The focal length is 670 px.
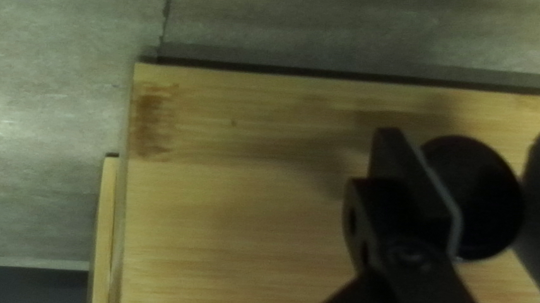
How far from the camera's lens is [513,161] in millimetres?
202

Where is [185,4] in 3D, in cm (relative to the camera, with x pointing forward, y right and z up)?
(17.2, -2.2, 3.8)

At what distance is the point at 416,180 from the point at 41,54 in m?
0.12

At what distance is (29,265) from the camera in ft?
1.97

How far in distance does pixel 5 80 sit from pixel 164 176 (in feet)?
0.27

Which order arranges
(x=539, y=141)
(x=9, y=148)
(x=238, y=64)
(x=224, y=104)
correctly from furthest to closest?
(x=9, y=148), (x=238, y=64), (x=224, y=104), (x=539, y=141)

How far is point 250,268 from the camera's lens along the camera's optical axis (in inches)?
6.62

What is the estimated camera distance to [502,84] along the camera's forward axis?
22.7 centimetres

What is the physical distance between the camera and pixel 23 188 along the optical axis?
1.136 feet

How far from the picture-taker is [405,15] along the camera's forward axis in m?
0.18

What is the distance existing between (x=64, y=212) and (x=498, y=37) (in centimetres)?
28.2

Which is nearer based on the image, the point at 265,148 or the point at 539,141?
the point at 539,141

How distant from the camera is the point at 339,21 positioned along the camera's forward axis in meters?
0.18

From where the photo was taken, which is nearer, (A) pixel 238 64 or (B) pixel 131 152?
(B) pixel 131 152

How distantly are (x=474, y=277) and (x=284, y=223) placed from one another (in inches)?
2.15

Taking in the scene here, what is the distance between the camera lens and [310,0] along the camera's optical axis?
17.2cm

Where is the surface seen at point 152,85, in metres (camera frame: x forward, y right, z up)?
(0.172, -0.030, 0.017)

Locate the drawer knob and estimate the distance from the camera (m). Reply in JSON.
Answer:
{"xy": [486, 188], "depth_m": 0.163}
